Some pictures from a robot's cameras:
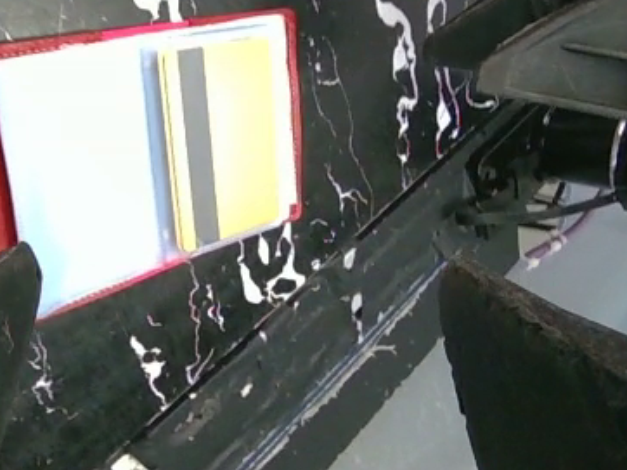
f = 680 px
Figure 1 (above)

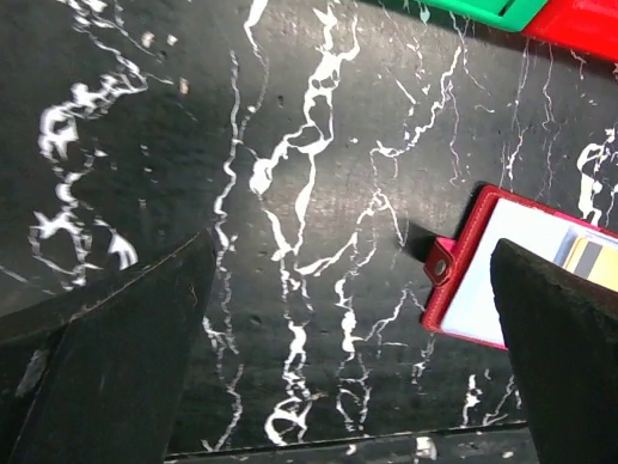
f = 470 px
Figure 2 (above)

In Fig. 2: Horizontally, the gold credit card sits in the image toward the right.
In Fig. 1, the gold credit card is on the left.
